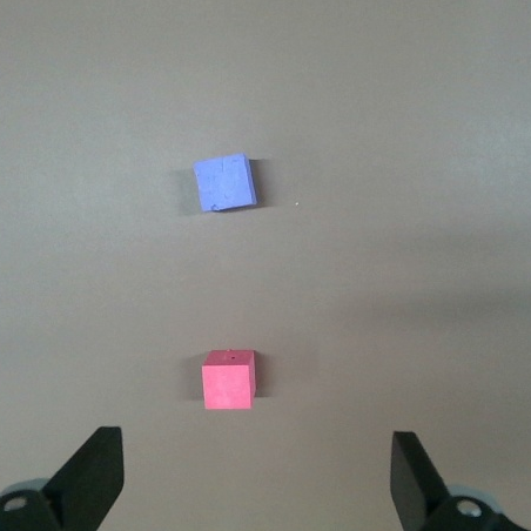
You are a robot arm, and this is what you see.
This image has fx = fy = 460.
Prompt: State the lateral offset of the red-pink cube at (x=229, y=388) with respect to the gripper tips. Give it in millimetres. Use a full sentence.
Response: The side-to-side move that centers the gripper on the red-pink cube at (x=229, y=388) is 63mm to the left.

Prompt: Which way must you shift to be aligned with the purple-blue cube at (x=224, y=179): left or right? Use a full sentence.
Response: Relative to my fingers, the purple-blue cube at (x=224, y=179) is on my left.

Prompt: Distance the end effector must still advance to come level with the red-pink cube at (x=229, y=388), in millimetres? Use a full sentence.
Response: To be level with the red-pink cube at (x=229, y=388), the gripper must still advance 403mm.

Prompt: Determine the axial distance between the fingertips and the purple-blue cube at (x=224, y=179). Give it in millimetres. Use a full sentence.
Response: Along the gripper's pointing direction, the purple-blue cube at (x=224, y=179) lies ahead of the fingertips by 384mm.

